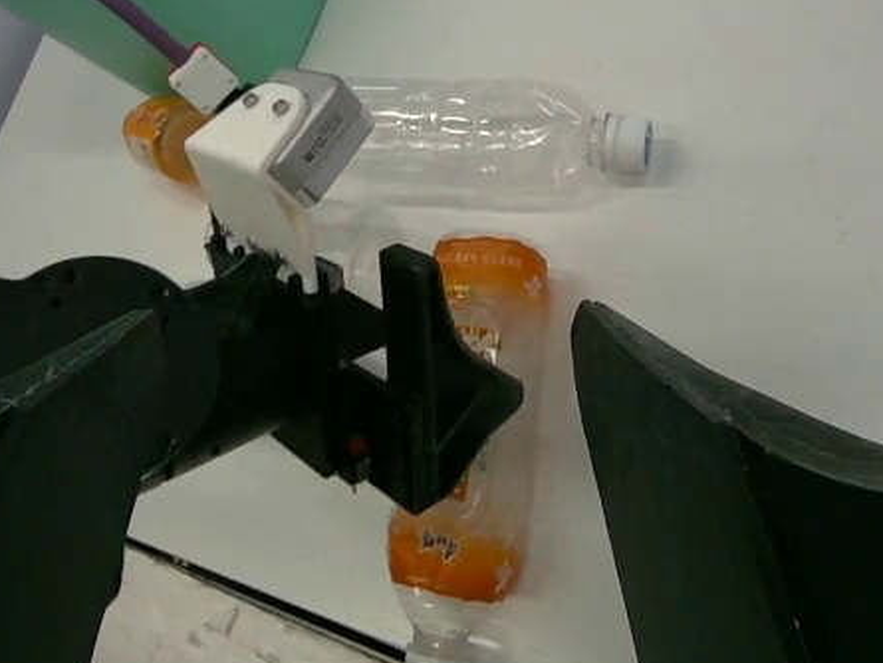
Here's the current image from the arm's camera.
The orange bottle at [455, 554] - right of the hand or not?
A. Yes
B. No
A. Yes
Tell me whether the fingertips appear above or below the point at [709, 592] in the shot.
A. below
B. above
B. above
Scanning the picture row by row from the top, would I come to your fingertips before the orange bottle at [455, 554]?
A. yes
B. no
A. yes
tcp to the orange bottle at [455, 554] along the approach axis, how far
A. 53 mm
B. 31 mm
B. 31 mm
